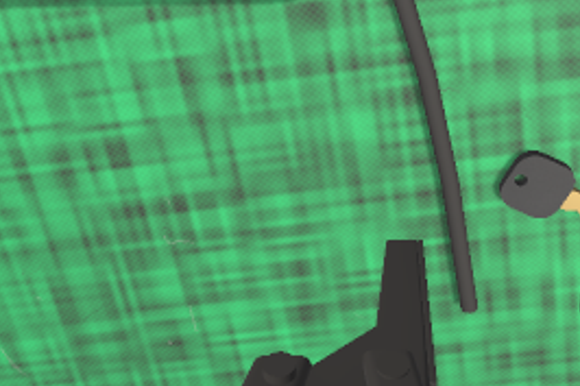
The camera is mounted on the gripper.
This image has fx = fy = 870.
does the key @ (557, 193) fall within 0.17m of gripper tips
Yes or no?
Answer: Yes.
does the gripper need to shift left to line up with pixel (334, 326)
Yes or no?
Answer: Yes.
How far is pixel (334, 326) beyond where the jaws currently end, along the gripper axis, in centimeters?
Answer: 10.4
